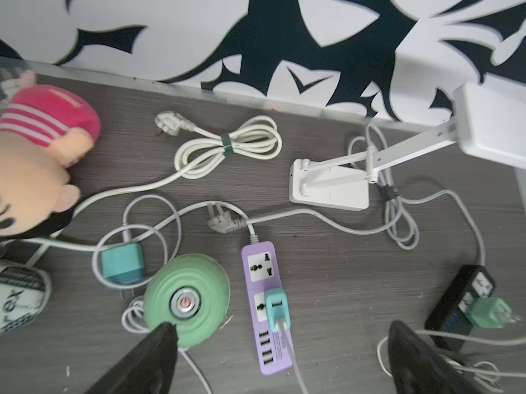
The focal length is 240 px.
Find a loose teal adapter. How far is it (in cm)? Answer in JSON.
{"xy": [122, 262], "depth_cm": 29.9}
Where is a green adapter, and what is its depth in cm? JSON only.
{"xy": [488, 312], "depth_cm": 36.9}
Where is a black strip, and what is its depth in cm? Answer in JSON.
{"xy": [459, 300], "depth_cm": 40.9}
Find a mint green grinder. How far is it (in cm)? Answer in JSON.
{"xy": [187, 300], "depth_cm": 22.9}
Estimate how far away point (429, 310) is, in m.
0.42
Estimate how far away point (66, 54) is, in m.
0.34
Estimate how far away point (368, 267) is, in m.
0.41
